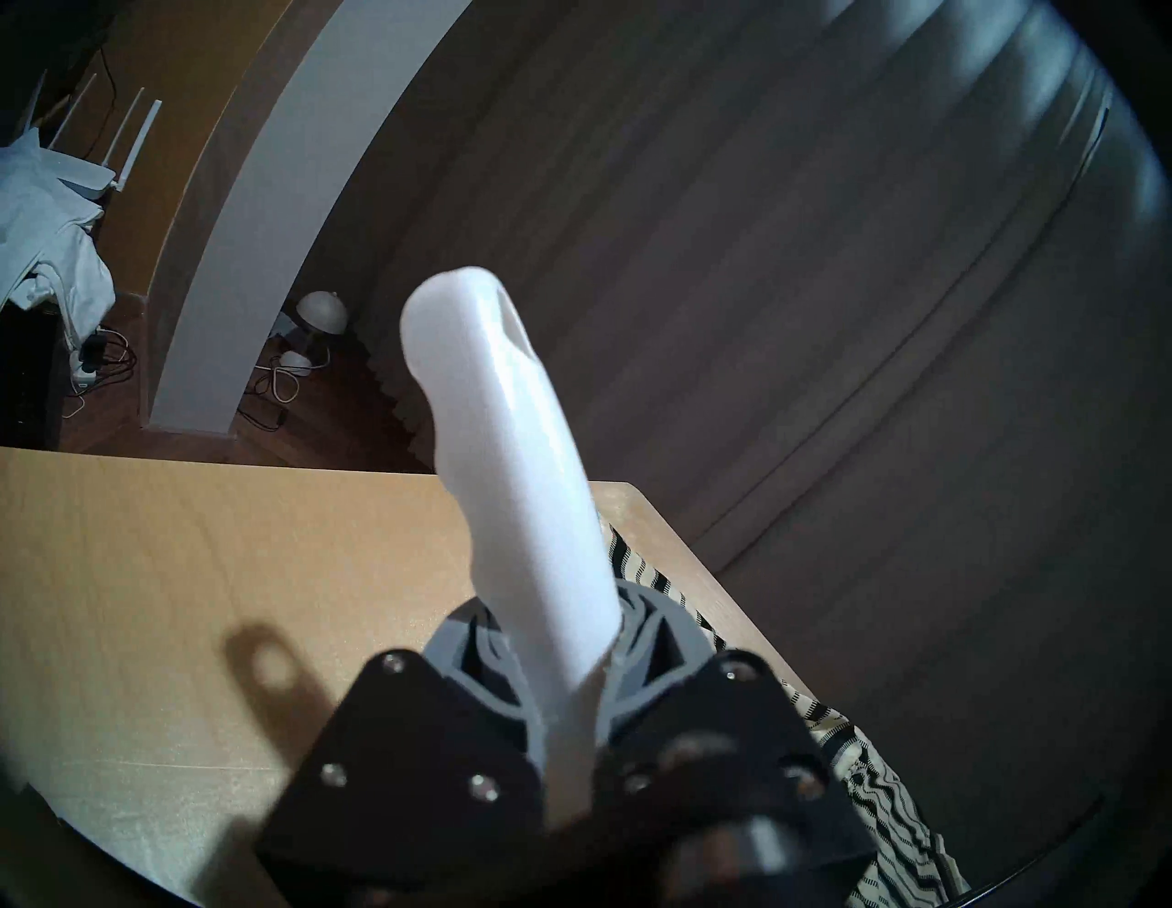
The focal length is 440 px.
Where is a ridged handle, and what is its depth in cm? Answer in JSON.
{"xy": [514, 482], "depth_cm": 9.0}
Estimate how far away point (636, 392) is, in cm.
117.6
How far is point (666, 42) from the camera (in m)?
1.226
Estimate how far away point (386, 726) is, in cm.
6.3
